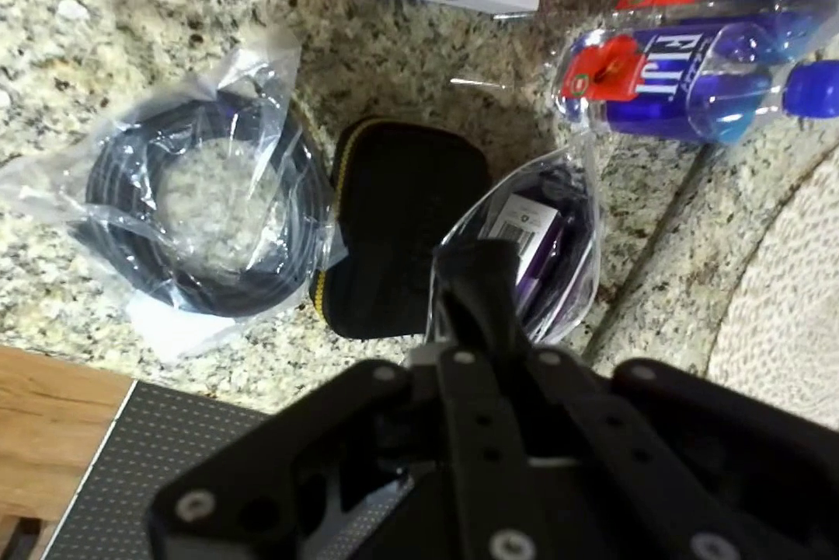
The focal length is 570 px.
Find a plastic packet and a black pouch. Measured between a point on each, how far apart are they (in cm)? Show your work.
Plastic packet: at (189, 193), depth: about 32.8 cm
Black pouch: at (411, 172), depth: about 34.1 cm
Difference in the image plane: about 12.9 cm
Depth difference = 34.1 - 32.8 = 1.3 cm
Distance = sqrt(difference in the image plane^2 + depth difference^2) = sqrt(12.9^2 + 1.3^2) = 13.0 cm
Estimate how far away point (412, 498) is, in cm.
8.9
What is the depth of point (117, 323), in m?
0.34
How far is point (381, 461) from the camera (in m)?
0.12
